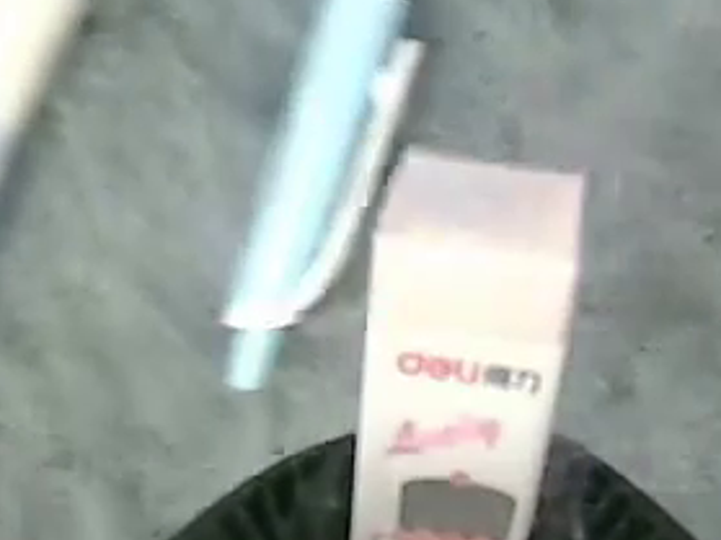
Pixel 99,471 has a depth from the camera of 7.7 in.
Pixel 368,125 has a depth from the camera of 7.0 in.
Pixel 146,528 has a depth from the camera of 7.8 in.
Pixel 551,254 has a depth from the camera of 3.9 in.
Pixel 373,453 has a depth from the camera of 4.4 in.
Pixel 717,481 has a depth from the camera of 7.8 in.
